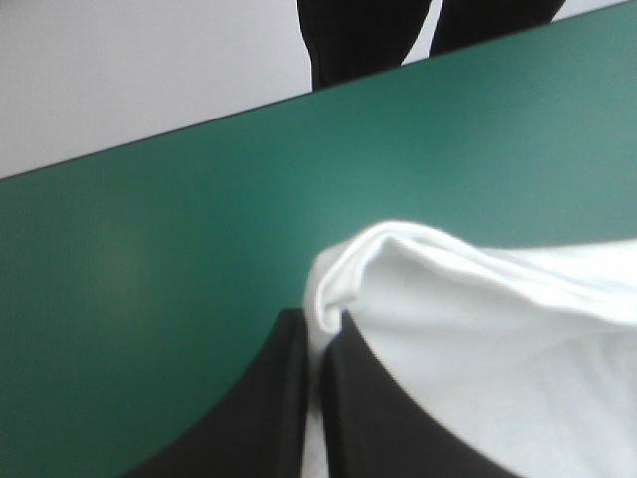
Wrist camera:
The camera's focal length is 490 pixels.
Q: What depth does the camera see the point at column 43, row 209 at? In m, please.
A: 0.329 m
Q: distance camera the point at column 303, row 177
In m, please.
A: 0.311 m
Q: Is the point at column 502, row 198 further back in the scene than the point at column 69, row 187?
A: no
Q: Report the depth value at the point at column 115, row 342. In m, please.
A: 0.289 m
